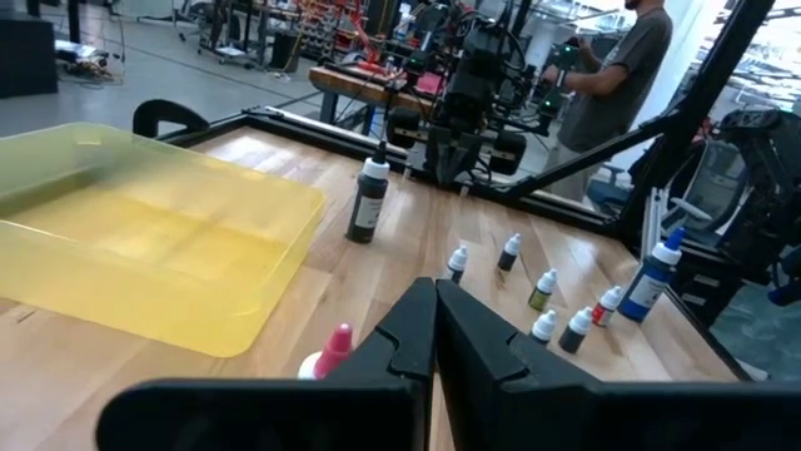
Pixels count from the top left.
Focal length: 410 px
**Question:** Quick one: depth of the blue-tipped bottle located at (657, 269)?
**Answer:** That's 46.6cm.

